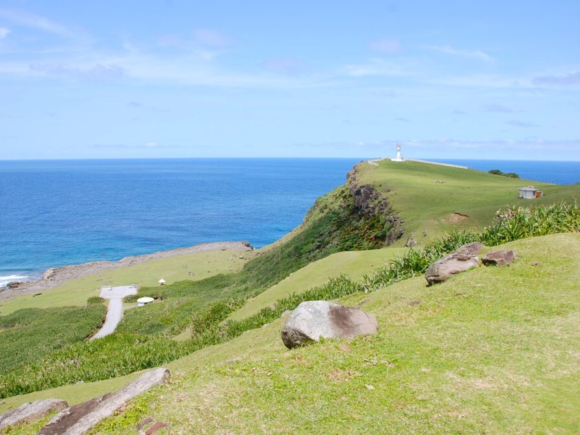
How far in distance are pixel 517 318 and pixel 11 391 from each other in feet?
58.0

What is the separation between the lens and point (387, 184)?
44.2 metres

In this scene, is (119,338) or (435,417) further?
(119,338)

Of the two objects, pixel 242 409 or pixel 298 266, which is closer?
pixel 242 409

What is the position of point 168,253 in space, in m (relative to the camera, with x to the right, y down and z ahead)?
(-20.03, 5.92, 74.98)

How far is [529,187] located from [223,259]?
43596mm

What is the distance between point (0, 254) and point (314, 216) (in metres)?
54.5

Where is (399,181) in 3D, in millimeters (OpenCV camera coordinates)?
(11004, -3651, 45641)

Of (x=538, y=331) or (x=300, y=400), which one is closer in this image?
(x=300, y=400)

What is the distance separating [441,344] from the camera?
11516mm

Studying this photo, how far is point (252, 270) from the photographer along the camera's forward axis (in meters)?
51.2

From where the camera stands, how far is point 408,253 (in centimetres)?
2179

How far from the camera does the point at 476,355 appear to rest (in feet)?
35.4

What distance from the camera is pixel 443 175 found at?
56612 mm

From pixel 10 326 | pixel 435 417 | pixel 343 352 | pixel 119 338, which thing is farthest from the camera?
pixel 10 326

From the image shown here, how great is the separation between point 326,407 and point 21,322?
40506 millimetres

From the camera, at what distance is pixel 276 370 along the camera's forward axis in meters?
10.7

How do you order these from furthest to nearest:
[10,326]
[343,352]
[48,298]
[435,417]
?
[48,298] > [10,326] > [343,352] > [435,417]

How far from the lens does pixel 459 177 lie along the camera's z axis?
55.8 metres

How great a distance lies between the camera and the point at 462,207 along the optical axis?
3384 centimetres

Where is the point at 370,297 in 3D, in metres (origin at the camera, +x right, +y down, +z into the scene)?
(3.09, 3.08, 17.48)

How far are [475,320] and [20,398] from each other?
14942mm

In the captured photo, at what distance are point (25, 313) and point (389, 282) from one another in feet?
125
